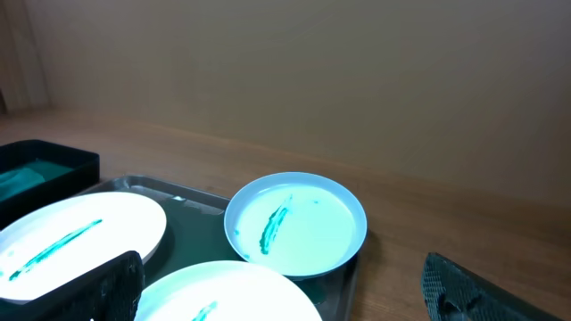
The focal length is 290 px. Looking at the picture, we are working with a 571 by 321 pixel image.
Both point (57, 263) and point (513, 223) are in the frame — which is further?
point (513, 223)

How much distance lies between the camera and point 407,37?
1.631ft

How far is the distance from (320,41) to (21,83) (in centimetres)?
84.4

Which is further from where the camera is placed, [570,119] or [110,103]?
[110,103]

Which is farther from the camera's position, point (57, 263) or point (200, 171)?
point (200, 171)

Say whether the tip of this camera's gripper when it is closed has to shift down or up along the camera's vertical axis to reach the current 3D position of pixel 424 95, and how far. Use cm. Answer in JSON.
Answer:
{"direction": "up", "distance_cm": 15.0}

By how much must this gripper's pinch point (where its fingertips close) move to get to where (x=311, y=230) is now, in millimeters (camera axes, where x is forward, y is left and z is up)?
(288, -38, -59)

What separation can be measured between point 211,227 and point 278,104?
1.065 ft

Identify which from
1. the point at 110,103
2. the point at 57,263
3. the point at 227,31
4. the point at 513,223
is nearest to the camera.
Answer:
the point at 57,263

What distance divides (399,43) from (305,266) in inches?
16.14

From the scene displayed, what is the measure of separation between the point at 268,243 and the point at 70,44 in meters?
0.797

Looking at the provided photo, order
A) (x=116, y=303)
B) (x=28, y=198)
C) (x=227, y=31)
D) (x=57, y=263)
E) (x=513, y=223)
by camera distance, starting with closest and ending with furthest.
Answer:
(x=116, y=303), (x=57, y=263), (x=28, y=198), (x=513, y=223), (x=227, y=31)

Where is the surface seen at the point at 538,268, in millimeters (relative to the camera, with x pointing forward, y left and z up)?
(373, -332, -142)

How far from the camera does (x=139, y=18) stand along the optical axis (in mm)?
664

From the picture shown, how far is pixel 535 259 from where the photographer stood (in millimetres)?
387

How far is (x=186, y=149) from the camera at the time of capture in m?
0.638

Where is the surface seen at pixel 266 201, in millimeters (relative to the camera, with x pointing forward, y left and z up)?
(422, 24, -62)

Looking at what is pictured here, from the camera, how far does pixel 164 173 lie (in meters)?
0.534

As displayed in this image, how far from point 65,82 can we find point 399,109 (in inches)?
35.44

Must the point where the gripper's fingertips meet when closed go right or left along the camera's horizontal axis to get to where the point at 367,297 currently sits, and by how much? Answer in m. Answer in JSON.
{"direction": "right", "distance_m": 0.092}

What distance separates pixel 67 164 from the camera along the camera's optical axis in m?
0.517

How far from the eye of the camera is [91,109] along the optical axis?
831 millimetres

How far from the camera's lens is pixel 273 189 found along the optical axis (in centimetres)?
44.1

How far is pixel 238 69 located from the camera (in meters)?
0.628

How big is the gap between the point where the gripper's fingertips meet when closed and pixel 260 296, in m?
0.224

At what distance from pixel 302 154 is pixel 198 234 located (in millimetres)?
331

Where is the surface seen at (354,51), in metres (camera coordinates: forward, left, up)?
(0.535, -0.133, 0.200)
